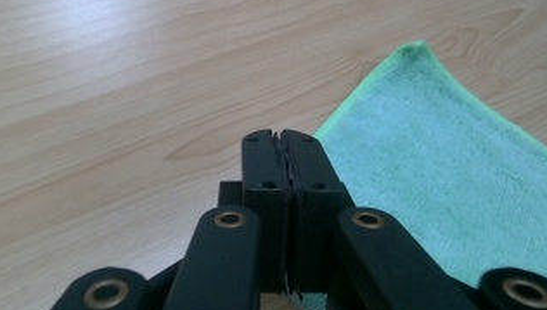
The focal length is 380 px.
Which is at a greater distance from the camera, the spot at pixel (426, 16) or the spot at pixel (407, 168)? the spot at pixel (426, 16)
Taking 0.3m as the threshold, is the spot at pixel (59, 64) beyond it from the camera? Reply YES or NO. NO
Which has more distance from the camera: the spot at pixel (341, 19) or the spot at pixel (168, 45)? the spot at pixel (341, 19)
